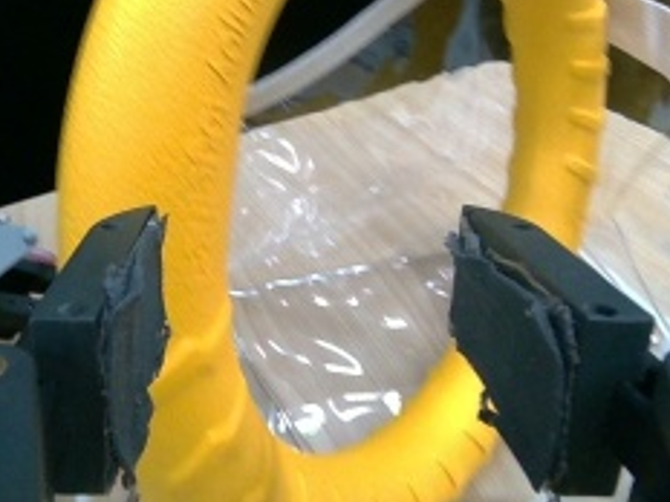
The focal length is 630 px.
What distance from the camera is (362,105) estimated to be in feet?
1.928

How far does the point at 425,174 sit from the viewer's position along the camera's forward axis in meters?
0.496

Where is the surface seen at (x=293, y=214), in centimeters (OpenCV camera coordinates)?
(-3.2, -2.7, 46.1)

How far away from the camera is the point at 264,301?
0.397 metres

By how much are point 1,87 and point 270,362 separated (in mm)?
917

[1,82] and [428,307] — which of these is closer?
[428,307]

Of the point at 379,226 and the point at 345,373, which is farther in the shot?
the point at 379,226

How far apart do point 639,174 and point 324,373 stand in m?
0.288

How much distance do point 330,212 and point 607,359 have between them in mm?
390

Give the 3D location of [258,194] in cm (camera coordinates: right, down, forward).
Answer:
(-6.0, -4.4, 48.2)

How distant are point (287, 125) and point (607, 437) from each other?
51.0 cm

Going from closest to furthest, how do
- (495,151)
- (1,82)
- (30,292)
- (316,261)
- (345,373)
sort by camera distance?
(30,292), (345,373), (316,261), (495,151), (1,82)

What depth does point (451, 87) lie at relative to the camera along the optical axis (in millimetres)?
605

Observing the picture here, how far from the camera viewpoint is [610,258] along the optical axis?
414 millimetres

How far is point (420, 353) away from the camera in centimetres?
36.2

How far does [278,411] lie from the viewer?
335 millimetres

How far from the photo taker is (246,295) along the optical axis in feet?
1.313
